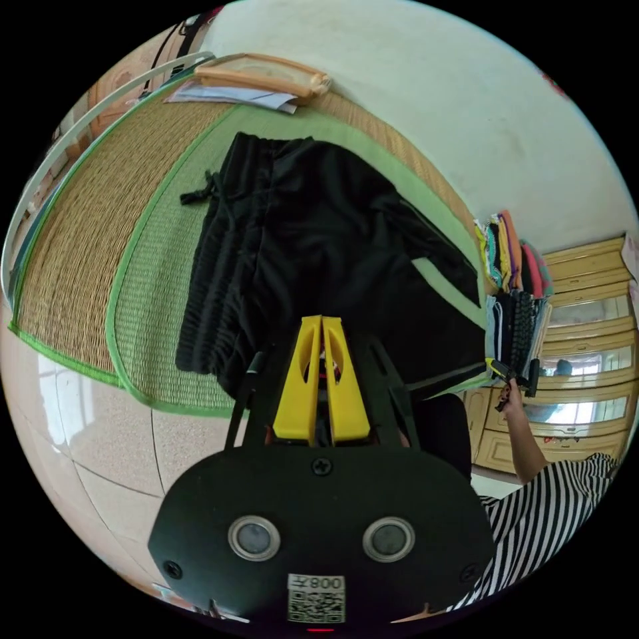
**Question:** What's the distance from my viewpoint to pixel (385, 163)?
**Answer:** I'd say 33.4 cm.

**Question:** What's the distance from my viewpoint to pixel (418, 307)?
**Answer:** I'd say 29.5 cm.

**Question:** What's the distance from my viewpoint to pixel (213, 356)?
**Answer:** I'd say 15.3 cm.

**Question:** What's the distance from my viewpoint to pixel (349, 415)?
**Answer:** I'd say 6.7 cm.

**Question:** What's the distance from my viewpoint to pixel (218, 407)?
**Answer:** I'd say 15.4 cm.

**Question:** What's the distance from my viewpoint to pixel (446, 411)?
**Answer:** I'd say 32.2 cm.

